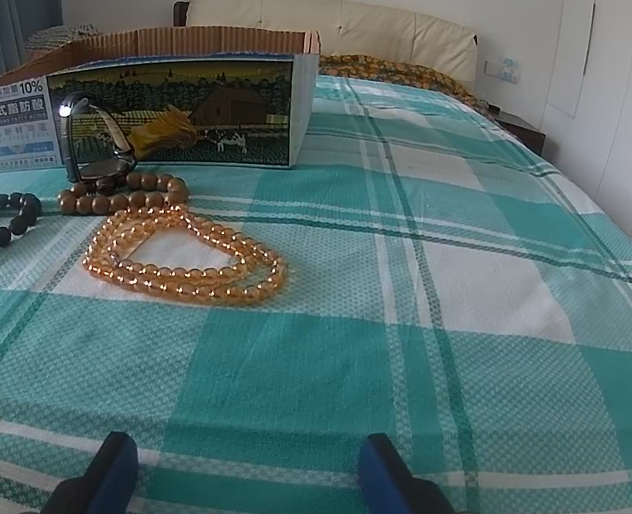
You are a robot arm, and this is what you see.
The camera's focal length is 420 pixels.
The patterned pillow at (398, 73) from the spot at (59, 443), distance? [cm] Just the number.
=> 236.4
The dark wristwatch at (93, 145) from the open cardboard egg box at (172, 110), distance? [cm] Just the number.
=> 7.2
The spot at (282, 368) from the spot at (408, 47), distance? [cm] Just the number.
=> 248.0
